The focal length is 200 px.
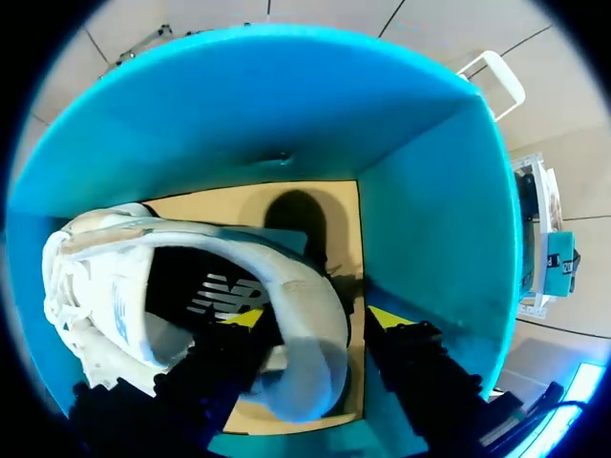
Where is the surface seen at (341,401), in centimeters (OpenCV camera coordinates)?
(2.6, 18.9, 16.9)

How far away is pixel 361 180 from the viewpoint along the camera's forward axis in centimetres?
16.3

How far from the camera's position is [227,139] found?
7.9cm

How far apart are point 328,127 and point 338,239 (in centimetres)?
10.4

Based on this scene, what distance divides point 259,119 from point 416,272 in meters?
0.111

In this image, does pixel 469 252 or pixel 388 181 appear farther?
pixel 388 181

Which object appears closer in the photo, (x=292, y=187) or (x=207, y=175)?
(x=207, y=175)

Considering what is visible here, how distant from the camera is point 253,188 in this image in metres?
0.155

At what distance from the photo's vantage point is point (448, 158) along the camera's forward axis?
0.071m

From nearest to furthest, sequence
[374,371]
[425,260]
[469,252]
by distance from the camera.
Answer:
[469,252] < [425,260] < [374,371]

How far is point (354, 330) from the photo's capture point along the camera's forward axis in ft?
0.564

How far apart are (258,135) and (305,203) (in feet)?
0.286

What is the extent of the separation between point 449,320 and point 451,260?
0.100 feet

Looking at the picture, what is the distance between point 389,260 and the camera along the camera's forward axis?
13.2 cm

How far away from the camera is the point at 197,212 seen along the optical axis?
14.5cm

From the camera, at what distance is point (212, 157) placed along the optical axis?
0.093 m

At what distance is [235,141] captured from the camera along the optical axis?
0.269 feet

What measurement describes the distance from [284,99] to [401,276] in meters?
0.116

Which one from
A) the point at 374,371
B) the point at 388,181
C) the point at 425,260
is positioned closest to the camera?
the point at 425,260

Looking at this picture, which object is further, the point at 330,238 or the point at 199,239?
the point at 330,238

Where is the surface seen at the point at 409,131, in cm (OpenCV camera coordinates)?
(4.5, -5.1, 8.3)

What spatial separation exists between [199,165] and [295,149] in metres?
0.058

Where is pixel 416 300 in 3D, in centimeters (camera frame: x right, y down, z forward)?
(5.8, 3.8, 10.4)
